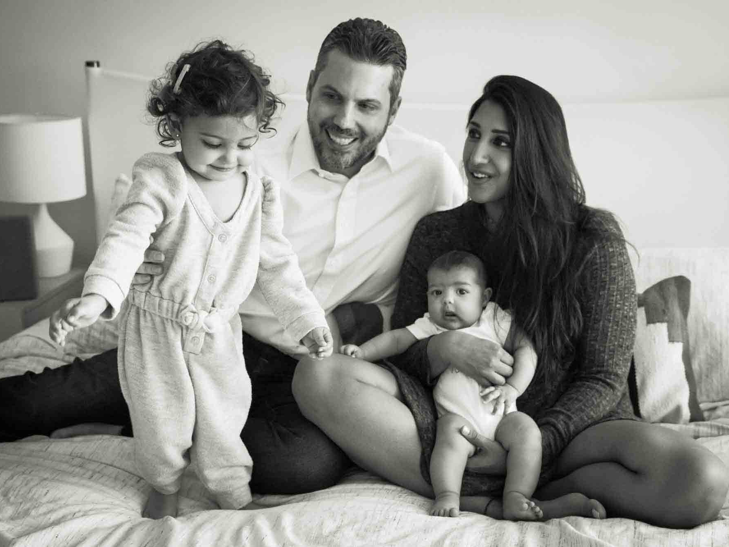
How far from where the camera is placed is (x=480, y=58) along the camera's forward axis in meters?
2.86

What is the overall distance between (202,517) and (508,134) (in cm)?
98

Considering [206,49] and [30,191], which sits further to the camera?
[30,191]

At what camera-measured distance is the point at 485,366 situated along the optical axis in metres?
1.66

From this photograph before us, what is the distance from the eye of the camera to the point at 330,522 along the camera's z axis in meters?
1.42

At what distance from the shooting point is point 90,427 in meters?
1.91

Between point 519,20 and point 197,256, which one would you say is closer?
point 197,256

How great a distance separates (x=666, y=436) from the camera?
1.52 metres

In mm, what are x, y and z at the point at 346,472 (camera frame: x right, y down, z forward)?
(-39, 418, 1782)

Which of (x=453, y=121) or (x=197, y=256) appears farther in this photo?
(x=453, y=121)

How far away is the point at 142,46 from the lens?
2985mm

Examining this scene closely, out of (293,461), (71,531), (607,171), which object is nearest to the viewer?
(71,531)

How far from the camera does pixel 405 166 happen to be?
2.05 meters

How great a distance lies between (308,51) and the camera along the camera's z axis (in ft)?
9.55

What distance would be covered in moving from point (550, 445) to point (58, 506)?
2.98 ft

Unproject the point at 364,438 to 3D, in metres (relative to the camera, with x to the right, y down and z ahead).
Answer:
(0.00, 0.32, 1.67)

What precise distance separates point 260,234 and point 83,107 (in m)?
1.72

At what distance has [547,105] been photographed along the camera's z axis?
1791 millimetres

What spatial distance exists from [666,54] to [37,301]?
7.17 feet

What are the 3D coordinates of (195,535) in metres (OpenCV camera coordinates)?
(-0.28, 0.43, 1.38)

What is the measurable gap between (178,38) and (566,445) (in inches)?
80.4

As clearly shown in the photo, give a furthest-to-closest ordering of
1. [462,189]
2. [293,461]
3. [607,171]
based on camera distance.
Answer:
[607,171] > [462,189] > [293,461]

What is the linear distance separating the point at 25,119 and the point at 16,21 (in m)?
0.43
